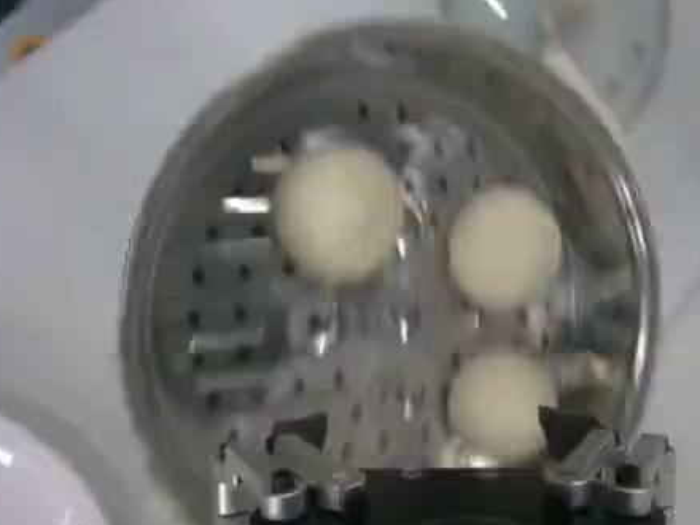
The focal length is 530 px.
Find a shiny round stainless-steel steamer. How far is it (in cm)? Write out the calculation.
Pixel: (255, 346)
Endpoints: (126, 298), (641, 206)
Span in pixels = sqrt((641 - 126)^2 + (298 - 206)^2) = 523 px
Physical span ≈ 28.7 cm
Depth = focal length * physical span / span in pixels = 530 * 28.7 / 523 = 29.1 cm
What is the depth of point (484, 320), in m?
0.36
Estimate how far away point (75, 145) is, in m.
0.39
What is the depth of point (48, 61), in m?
0.38
